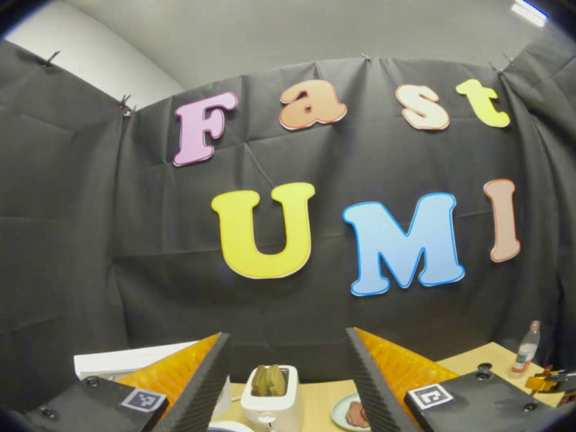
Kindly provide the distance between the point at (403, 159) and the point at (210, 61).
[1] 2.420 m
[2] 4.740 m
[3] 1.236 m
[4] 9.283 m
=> 1
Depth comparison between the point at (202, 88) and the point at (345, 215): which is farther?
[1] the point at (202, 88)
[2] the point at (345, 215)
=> 1
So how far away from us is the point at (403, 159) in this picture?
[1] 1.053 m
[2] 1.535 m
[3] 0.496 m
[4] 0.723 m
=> 4
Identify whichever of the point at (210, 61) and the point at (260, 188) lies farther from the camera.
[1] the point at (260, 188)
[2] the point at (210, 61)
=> 2
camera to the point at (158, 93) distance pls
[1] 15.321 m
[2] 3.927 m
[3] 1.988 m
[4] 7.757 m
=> 3
